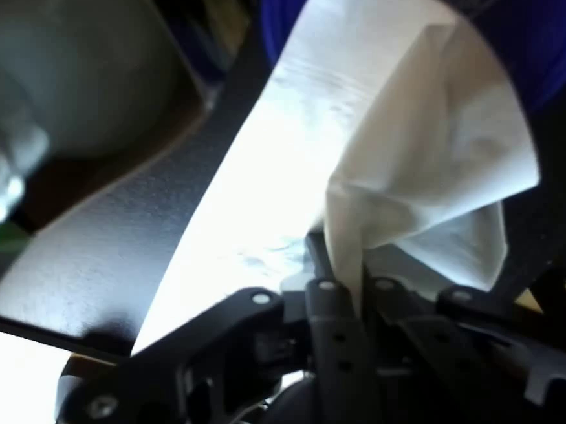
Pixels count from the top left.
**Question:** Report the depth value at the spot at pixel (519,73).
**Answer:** 0.186 m, roughly.

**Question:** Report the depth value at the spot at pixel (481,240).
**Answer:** 0.183 m, roughly.

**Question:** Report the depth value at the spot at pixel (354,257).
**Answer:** 0.146 m, roughly.

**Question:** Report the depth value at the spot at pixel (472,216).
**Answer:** 0.178 m, roughly.

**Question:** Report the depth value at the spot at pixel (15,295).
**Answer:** 0.279 m, roughly.

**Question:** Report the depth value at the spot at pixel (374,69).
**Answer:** 0.152 m, roughly.

